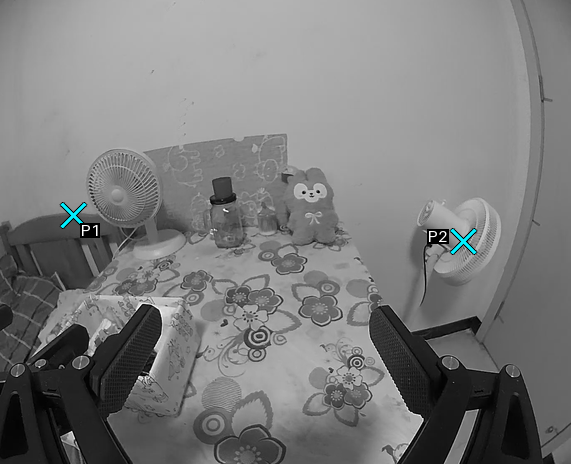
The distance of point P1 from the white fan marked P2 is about 1.356 m.
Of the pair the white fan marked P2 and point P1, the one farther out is point P1.
